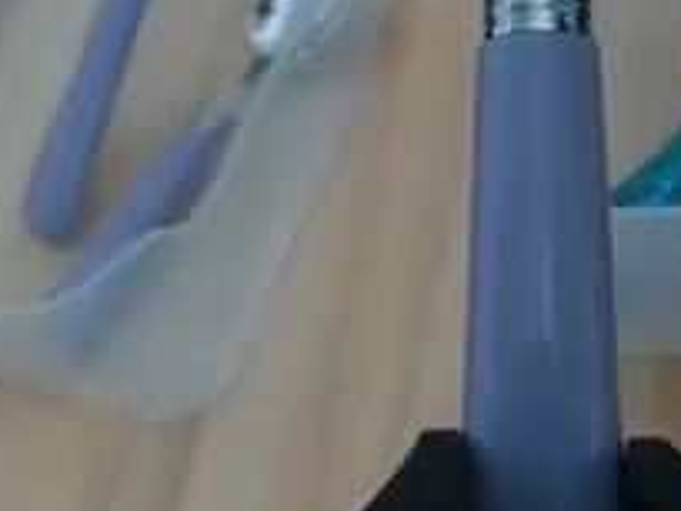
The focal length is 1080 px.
Input: Ranking the point at [378, 88] and the point at [408, 405] by distance from the camera, which comes out farther?
Options: the point at [408, 405] | the point at [378, 88]
Output: the point at [378, 88]
Input: distance from camera to the point at [235, 509]?
Options: 27.8 cm | 16.4 cm | 47.1 cm | 79.8 cm
Output: 27.8 cm
Input: Can you tell how far the point at [268, 31] is from the camera?
Options: 55.0 cm | 21.7 cm | 34.6 cm
Output: 34.6 cm
Input: Is it the point at [465, 382] or the point at [302, 212] that's closer to the camera?
Options: the point at [302, 212] | the point at [465, 382]
Output: the point at [465, 382]
Input: What's the distance to the point at [318, 305] from the camera position?
Options: 30.1 cm | 15.3 cm | 59.4 cm | 7.8 cm
Output: 30.1 cm
Input: Could you work out the distance between the point at [302, 212] and the point at [378, 88]?
Options: 43.4 cm | 20.8 cm | 10.0 cm | 4.8 cm
Output: 4.8 cm
Input: Can you measure the point at [465, 382] to the point at [318, 305]?
Options: 19.5 cm | 92.0 cm | 42.4 cm
Output: 19.5 cm
